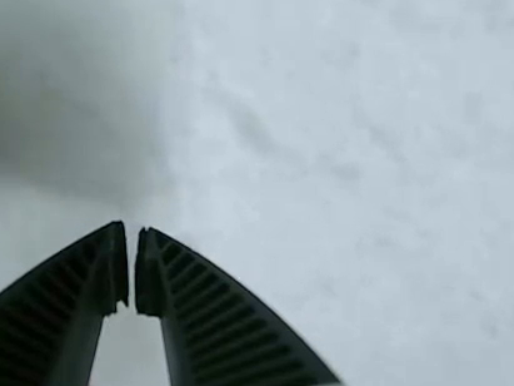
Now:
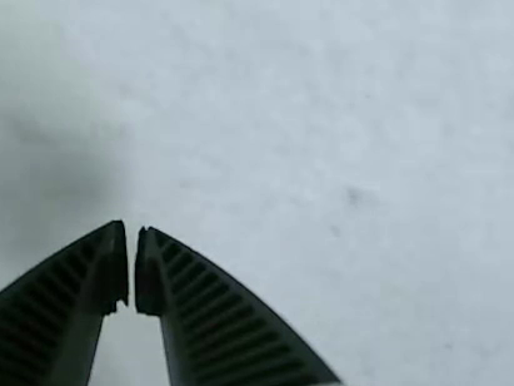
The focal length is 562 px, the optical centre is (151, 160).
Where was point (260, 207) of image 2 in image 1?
[438, 286]
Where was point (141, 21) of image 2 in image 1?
[442, 75]
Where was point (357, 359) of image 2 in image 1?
out of view
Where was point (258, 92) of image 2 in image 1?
[509, 184]
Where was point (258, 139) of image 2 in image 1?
[479, 227]
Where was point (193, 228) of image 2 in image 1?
[360, 283]
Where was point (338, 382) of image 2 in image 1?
on the gripper
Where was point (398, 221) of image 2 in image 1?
out of view
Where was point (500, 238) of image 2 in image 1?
out of view
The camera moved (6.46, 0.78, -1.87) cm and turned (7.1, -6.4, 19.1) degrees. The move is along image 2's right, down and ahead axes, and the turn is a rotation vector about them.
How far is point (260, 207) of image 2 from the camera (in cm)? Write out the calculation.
Match in image 1: (438, 286)
Lens distortion: small
Corrected for the turn = (438, 286) rotated by (-7.1, 6.4, -19.1) degrees = (571, 248)
Disparity in x = 571 - 260 = 311 px
Pixels from centre = 571 - 151 = 420 px
Depth = (focal length * move right - pixels from centre * move ahead) / disparity = (562 * 6.46 - 420 * (-1.87)) / 311 = (3630.52 - (-785.4)) / 311 = 4415.92 / 311 = 14.2 cm
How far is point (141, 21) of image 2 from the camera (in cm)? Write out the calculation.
Match in image 1: (442, 75)
Lens distortion: small
Corrected for the turn = (442, 75) rotated by (-7.1, 6.4, -19.1) degrees = (483, 36)
Disparity in x = 483 - 141 = 342 px
Pixels from centre = 483 - 151 = 332 px
Depth = (focal length * move right - pixels from centre * move ahead) / disparity = (562 * 6.46 - 332 * (-1.87)) / 342 = (3630.52 - (-620.84)) / 342 = 4251.36 / 342 = 12.4 cm
